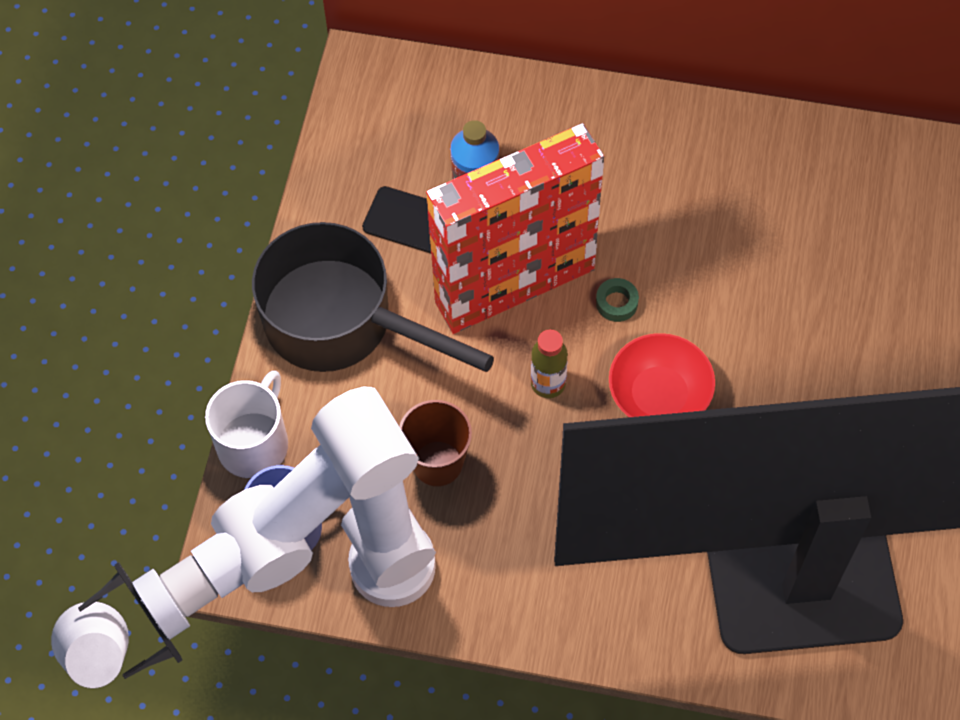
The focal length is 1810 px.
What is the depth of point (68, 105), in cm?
358.8
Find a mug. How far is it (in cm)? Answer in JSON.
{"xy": [248, 426], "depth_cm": 229.5}
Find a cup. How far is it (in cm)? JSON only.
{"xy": [90, 644], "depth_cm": 186.8}
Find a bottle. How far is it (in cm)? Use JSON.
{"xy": [549, 365], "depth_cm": 223.2}
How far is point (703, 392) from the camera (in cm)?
229.0
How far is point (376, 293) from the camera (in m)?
2.38
